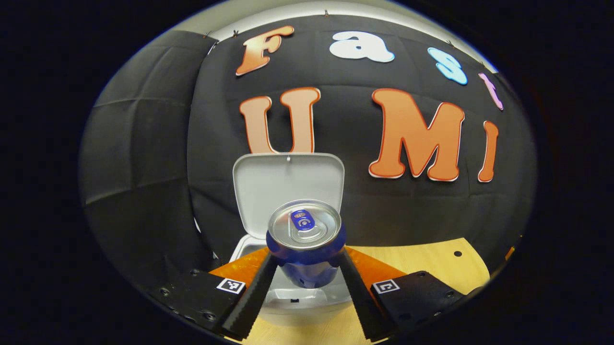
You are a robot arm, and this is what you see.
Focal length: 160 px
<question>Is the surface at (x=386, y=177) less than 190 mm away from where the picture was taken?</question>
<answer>No</answer>
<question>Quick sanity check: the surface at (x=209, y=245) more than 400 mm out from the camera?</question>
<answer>Yes</answer>
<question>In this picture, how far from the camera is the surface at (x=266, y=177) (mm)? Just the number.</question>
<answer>272</answer>
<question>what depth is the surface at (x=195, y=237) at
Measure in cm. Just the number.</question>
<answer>60.0</answer>
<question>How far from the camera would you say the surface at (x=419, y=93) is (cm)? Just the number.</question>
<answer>35.2</answer>
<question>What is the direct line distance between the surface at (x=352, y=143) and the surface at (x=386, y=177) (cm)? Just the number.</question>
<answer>17.6</answer>
